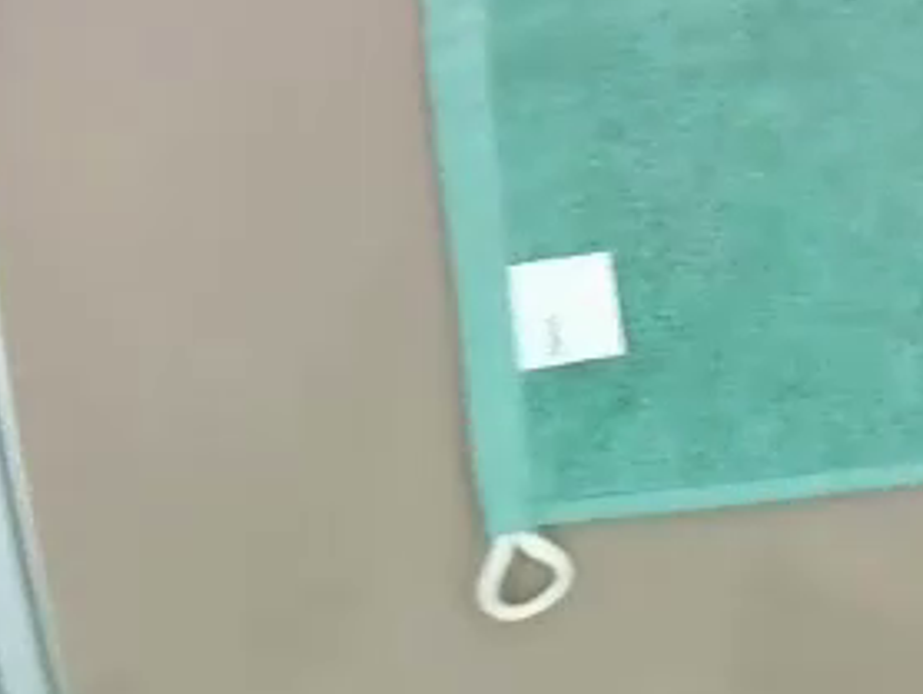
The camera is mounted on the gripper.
Question: Is the small white loop tag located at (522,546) thinner than 60mm across?
Answer: Yes.

Question: To put the light-green terry cloth towel located at (908,71) where the small white loop tag is, should it go right or left in the photo?
Answer: left

Question: In the wrist camera image, which vertical direction is the small white loop tag from the light-green terry cloth towel located at (908,71)? Reply with down or up.
Answer: down

